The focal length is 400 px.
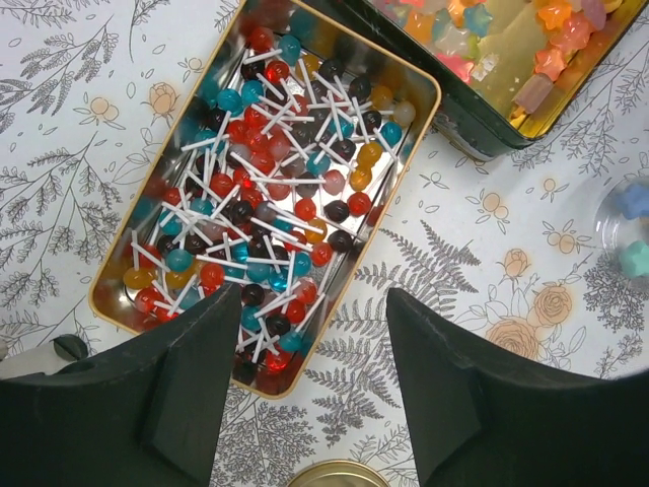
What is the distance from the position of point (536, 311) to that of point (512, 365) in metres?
0.223

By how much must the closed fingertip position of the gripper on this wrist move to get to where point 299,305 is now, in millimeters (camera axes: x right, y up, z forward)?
(-9, -17, 90)

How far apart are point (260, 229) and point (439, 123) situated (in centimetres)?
12.9

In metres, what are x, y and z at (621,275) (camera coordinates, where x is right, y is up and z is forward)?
(0.211, -0.020, 0.273)

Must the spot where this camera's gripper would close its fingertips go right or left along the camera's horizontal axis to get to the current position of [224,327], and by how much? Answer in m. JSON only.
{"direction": "left", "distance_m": 0.028}

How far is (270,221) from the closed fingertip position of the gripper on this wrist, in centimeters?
9.4

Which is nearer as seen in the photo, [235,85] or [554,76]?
[235,85]

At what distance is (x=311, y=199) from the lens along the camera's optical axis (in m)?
0.243

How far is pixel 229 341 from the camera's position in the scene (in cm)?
13.3

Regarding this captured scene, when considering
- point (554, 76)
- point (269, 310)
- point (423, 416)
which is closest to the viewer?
point (423, 416)

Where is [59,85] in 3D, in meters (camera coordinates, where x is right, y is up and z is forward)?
(-0.157, 0.099, 0.240)

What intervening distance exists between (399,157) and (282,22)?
10.5cm

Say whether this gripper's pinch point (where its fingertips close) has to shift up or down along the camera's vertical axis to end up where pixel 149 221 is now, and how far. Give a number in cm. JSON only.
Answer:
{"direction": "up", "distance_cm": 3.2}

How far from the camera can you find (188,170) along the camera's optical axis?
22.3 centimetres

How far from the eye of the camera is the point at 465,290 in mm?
263

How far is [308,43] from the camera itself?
23.6 centimetres

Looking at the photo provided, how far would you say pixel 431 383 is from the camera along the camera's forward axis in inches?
3.66

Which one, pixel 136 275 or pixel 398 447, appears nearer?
pixel 136 275

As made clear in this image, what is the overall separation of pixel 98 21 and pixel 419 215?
23.3 centimetres

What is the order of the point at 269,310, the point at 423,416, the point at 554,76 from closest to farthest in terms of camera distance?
the point at 423,416 → the point at 269,310 → the point at 554,76

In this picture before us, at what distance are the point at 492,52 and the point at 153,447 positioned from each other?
0.282 m

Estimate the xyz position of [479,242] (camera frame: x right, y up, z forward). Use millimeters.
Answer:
(108, 3, 263)

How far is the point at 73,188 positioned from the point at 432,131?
22.9 centimetres

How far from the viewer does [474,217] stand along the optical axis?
26.3cm

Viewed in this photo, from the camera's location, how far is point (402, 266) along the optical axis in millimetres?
259

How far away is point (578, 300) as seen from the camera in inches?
10.62

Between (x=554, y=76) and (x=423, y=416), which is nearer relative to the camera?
(x=423, y=416)
